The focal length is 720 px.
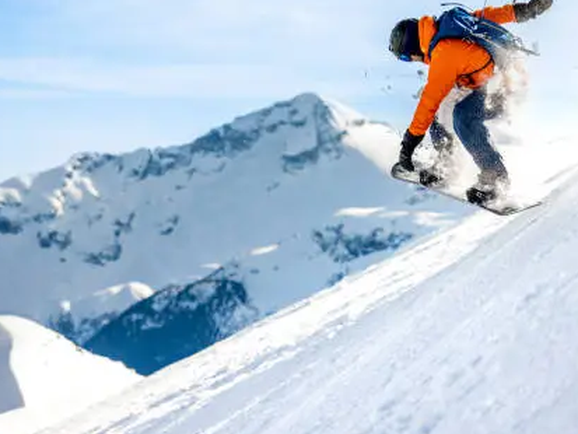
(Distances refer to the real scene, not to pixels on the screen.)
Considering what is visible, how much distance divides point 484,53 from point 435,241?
5.01 metres

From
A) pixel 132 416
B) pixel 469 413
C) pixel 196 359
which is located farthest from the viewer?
pixel 196 359

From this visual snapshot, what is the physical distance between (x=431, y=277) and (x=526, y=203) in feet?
4.40

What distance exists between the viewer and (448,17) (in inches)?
313

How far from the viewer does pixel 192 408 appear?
354 inches

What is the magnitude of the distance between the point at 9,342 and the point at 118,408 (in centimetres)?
4843

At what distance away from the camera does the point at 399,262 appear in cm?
1229

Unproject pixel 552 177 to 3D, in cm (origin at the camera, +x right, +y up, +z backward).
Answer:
(369, 56, -1019)

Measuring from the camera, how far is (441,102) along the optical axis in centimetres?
876

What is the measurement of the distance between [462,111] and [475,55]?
672 mm

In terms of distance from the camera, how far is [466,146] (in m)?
8.24

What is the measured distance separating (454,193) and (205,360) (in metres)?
5.60

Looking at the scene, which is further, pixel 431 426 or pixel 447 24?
pixel 447 24

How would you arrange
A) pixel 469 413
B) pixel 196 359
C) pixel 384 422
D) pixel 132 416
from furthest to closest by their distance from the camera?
pixel 196 359
pixel 132 416
pixel 384 422
pixel 469 413

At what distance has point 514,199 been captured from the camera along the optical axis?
8.37 metres

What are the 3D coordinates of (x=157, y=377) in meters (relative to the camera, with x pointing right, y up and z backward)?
(-2.50, -3.04, -13.79)

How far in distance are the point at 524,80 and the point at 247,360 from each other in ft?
17.2

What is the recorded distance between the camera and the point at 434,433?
372cm

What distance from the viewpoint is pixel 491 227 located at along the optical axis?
31.3 ft

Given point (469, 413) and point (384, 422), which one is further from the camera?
point (384, 422)

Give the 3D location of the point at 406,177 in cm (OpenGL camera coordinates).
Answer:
(152, 52, -933)

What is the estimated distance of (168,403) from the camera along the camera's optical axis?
1000 centimetres
